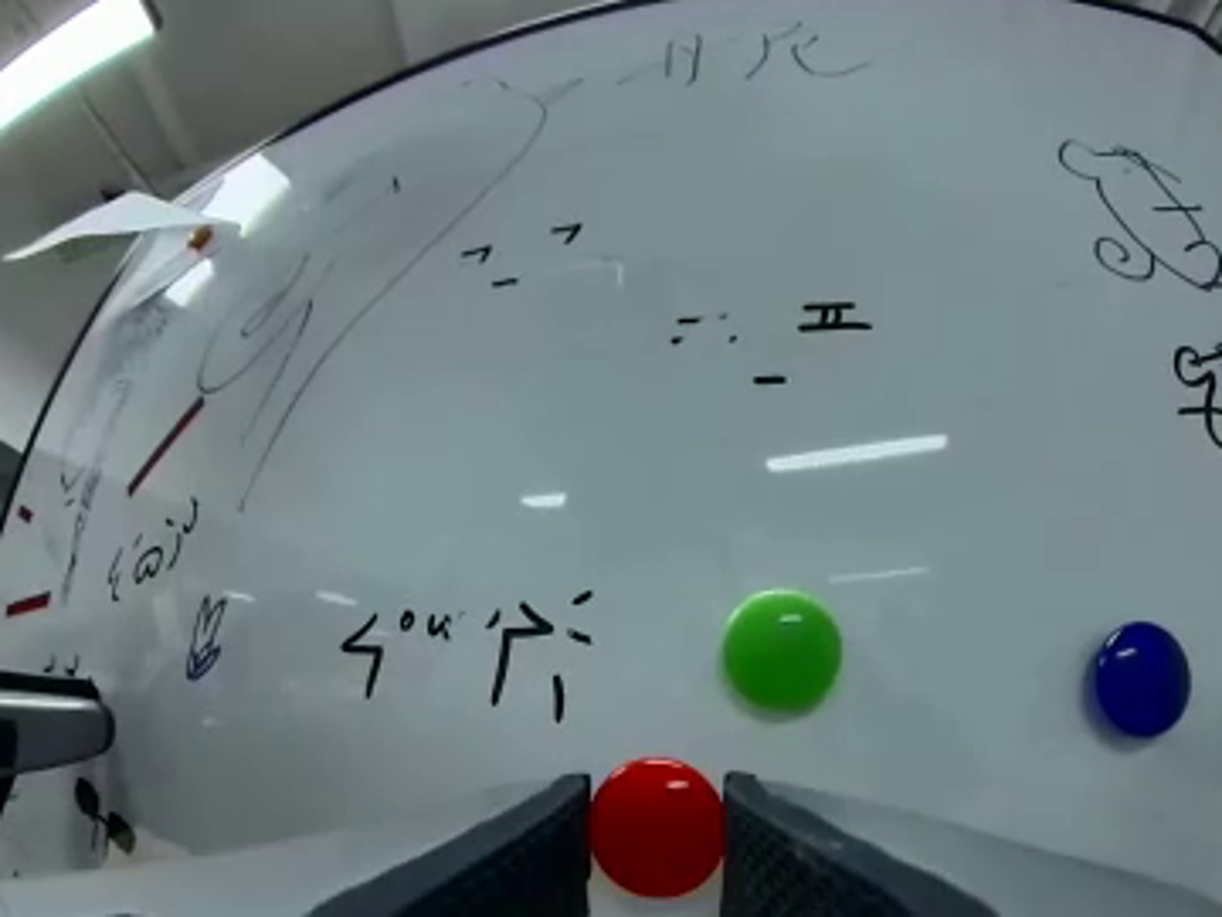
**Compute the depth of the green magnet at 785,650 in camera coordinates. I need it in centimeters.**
12.1 cm

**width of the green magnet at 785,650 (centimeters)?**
2.9 cm

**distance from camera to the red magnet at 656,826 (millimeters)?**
104 mm

